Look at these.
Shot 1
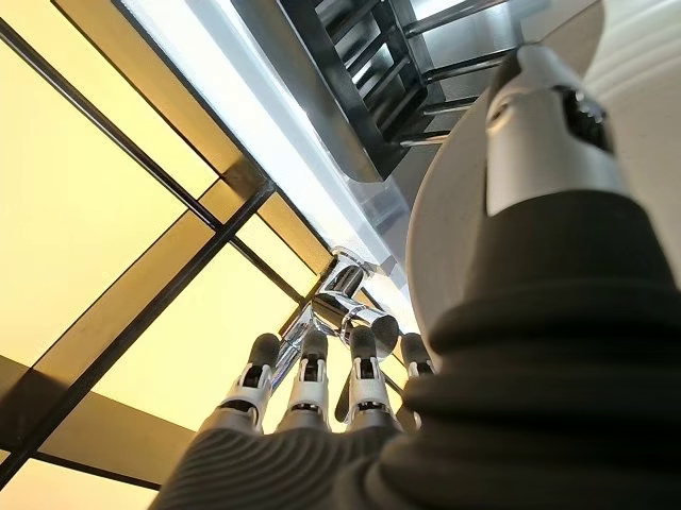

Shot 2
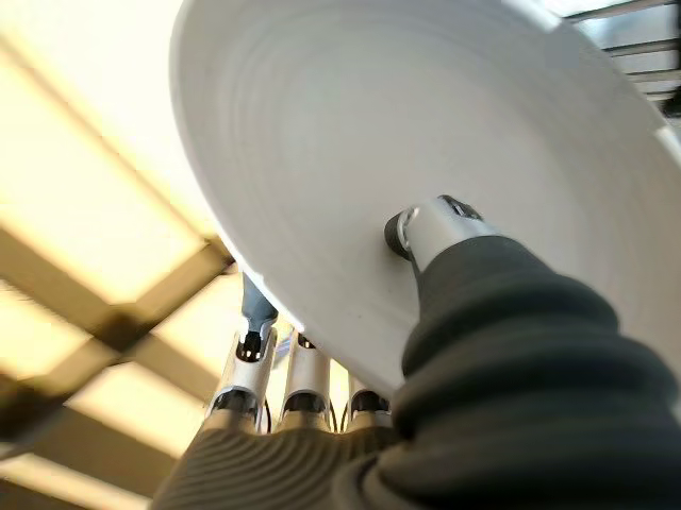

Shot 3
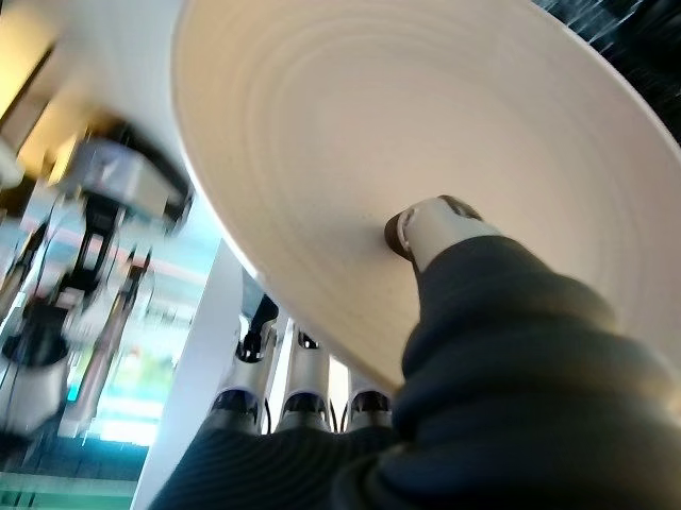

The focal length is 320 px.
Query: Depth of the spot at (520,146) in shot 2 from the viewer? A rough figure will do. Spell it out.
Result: fifteen centimetres
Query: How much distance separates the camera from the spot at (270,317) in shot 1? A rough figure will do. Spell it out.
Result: thirty-seven centimetres
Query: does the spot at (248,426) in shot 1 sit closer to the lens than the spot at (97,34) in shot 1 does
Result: yes
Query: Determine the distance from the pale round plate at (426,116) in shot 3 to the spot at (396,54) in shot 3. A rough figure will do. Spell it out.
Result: three centimetres
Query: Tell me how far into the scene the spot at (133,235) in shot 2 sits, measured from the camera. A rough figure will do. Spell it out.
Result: thirty-six centimetres
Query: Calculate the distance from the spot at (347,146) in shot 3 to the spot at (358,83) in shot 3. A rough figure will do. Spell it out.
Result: three centimetres
